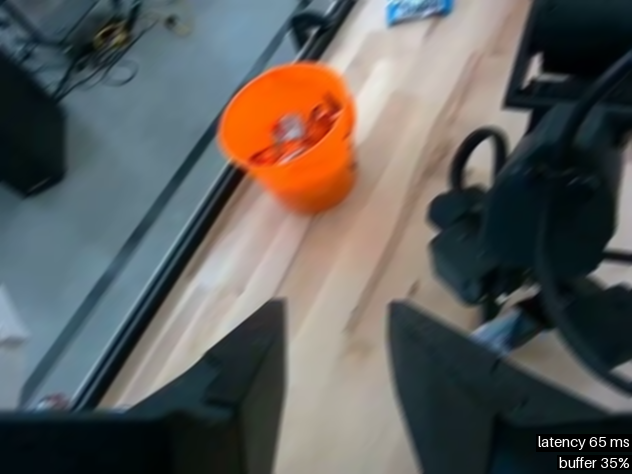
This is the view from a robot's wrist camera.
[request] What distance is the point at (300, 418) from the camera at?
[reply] around 420 mm
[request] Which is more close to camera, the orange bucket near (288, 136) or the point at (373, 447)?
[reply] the point at (373, 447)
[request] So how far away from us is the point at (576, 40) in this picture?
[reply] around 240 mm
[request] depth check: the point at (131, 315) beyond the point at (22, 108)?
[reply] no
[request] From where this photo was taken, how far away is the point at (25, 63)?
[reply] around 2801 mm
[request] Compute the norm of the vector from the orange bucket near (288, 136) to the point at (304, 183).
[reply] around 73 mm
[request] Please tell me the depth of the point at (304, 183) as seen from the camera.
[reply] around 469 mm
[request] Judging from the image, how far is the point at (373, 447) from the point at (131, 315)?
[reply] around 322 mm
